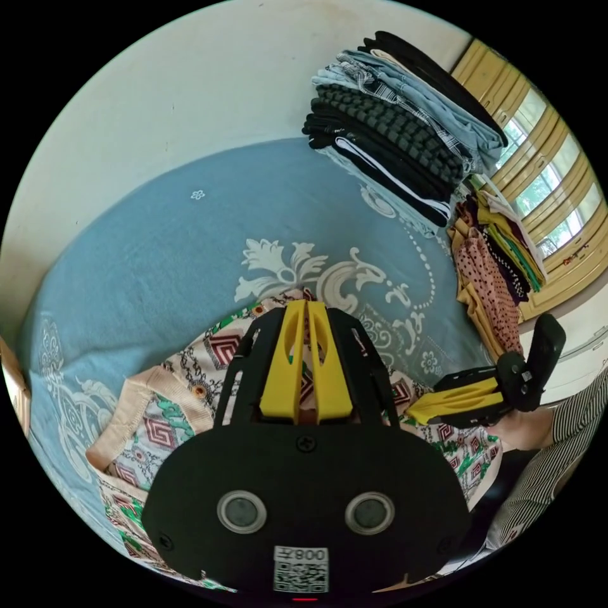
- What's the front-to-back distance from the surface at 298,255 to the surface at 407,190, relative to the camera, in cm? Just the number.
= 8.5
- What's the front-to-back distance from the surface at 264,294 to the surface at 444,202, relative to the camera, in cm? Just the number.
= 9.5
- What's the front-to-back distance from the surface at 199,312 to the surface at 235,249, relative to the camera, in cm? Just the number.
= 3.8
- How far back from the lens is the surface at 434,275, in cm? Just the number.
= 34.0
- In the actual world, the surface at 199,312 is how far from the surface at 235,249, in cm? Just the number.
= 10.0
